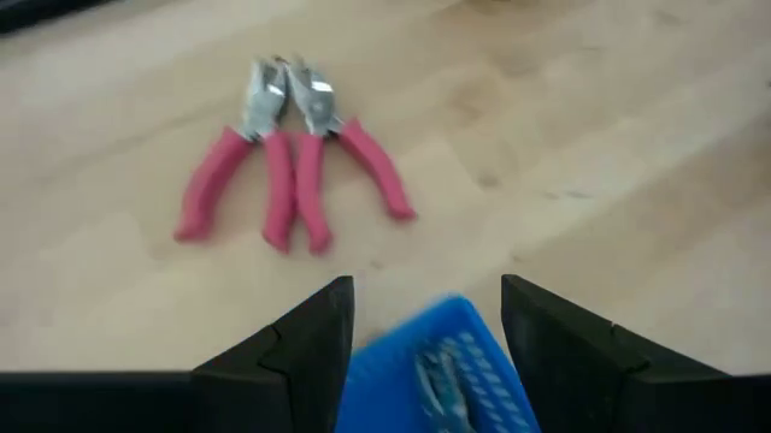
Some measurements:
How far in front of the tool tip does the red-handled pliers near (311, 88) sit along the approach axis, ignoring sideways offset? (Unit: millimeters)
Something like 170 mm.
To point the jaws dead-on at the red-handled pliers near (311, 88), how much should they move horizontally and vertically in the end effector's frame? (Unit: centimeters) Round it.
Move 6 cm left and 5 cm up.
